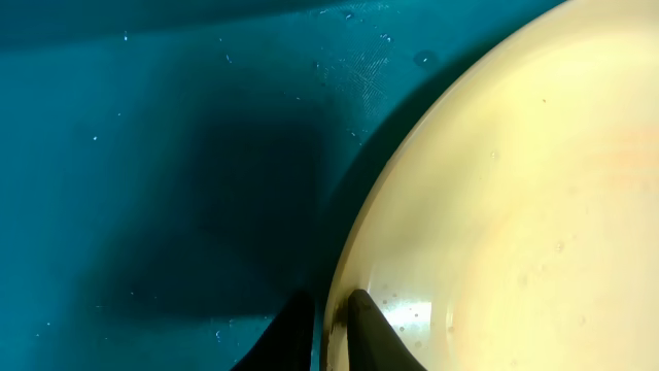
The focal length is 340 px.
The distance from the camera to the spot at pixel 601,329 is 0.113 meters.
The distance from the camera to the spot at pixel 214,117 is 0.088 meters.
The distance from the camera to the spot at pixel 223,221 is 0.093 meters.
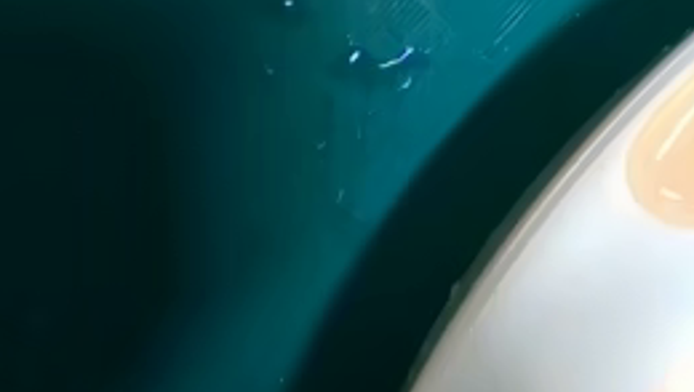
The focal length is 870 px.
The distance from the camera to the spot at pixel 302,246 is 0.088 meters.
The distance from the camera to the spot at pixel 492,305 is 0.088 meters.
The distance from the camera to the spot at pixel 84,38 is 0.081 meters.
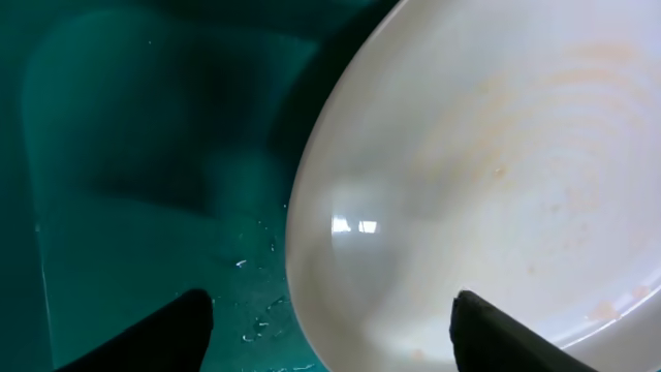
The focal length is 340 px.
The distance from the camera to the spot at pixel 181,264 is 0.121 meters.
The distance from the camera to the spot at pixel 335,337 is 0.136 meters.
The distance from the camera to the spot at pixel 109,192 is 0.109 meters.
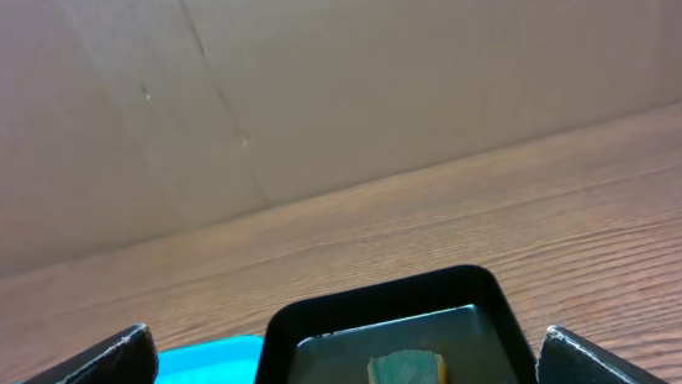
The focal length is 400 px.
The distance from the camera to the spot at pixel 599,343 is 0.273 meters.
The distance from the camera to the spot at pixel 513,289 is 0.343 meters.
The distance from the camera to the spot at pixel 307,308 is 0.345 meters.
